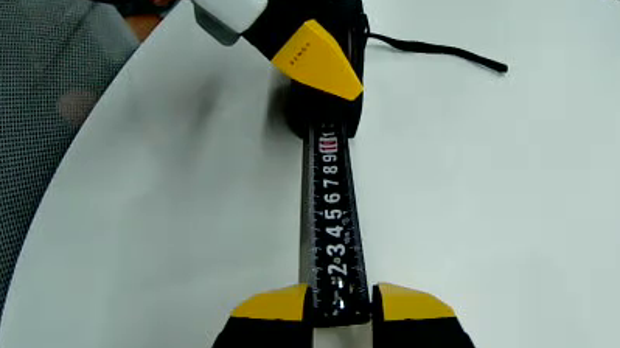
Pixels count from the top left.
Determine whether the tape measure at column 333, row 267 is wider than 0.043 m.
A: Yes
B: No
B: No
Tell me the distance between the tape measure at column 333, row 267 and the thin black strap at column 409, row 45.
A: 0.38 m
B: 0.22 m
B: 0.22 m
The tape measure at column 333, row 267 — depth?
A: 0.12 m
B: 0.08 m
A: 0.12 m
